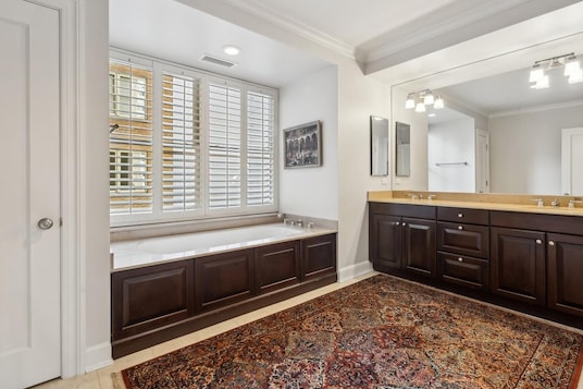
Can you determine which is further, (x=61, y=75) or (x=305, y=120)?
(x=305, y=120)

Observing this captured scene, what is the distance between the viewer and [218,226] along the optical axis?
11.4ft

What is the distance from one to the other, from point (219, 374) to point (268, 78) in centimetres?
305

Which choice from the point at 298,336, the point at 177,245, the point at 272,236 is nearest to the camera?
the point at 298,336

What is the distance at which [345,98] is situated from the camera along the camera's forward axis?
10.8ft

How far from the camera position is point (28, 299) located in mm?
1676

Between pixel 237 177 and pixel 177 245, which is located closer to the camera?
pixel 177 245

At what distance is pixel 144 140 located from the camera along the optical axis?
2967 millimetres

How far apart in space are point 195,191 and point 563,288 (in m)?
3.37

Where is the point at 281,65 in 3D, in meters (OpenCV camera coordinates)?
(-0.11, -1.38, 3.22)

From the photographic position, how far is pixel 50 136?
170 centimetres

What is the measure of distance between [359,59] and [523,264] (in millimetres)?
2568

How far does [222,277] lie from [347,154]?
1.85 metres

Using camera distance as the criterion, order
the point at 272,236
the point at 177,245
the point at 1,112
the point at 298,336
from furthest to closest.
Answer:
the point at 272,236
the point at 177,245
the point at 298,336
the point at 1,112

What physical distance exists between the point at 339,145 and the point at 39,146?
250 cm

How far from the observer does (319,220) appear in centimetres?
348

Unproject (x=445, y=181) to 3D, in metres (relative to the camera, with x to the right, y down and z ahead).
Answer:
(1.78, -0.16, 3.49)

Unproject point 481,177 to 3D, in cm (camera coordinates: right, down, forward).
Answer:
(201, -19, 319)

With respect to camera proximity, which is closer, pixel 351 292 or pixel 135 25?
pixel 135 25

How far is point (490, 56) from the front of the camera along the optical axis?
2845mm

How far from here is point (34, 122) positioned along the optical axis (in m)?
1.65

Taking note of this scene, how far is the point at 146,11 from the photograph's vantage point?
221 centimetres

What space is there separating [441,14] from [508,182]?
1.72 metres
